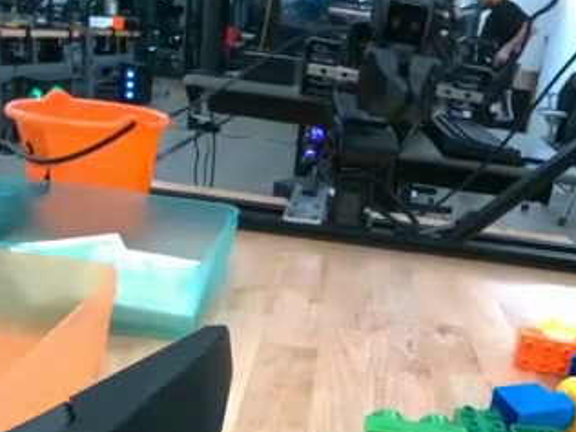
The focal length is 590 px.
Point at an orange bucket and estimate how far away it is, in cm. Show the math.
Position in the image: (66, 124)
Endpoints: (20, 132), (157, 147)
Span in pixels = √((157 − 20)² + (147 − 132)²) = 138 px
Actual span ≈ 13.5 cm
Distance = focal length × actual span / span in pixels = 590 × 13.5 / 138 = 57.7 cm
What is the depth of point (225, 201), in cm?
82.4
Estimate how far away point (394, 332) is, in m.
0.54
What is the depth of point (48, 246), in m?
0.50
